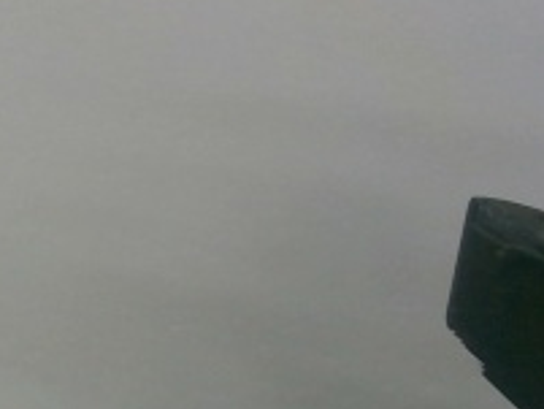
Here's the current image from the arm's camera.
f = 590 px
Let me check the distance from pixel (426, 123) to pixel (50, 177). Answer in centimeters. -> 11.3 cm
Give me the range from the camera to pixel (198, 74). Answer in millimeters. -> 195 mm
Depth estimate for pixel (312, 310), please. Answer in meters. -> 0.152 m
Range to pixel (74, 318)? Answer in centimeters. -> 14.7 cm
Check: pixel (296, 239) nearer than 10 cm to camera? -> No
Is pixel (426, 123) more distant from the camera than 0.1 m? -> Yes
